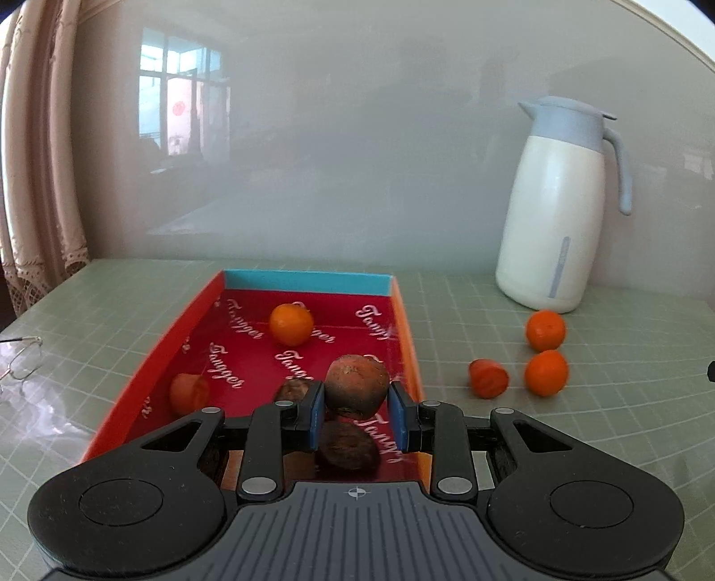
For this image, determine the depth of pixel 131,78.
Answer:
About 0.367 meters.
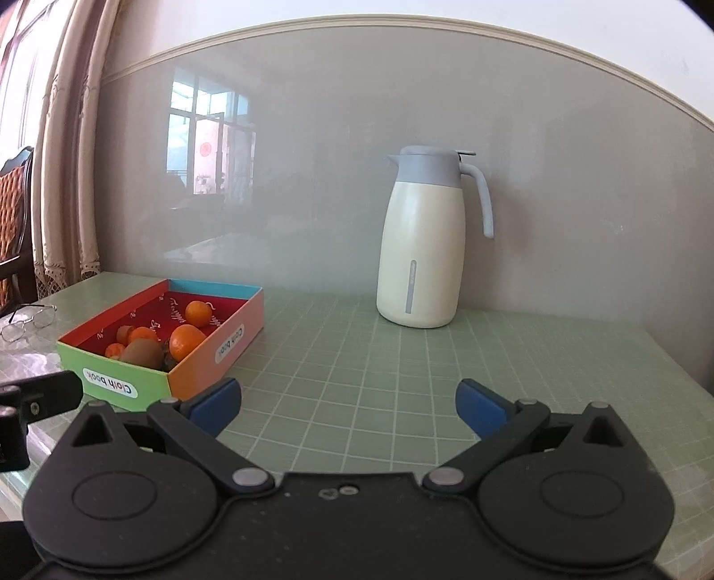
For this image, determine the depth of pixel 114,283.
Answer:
About 0.594 meters.
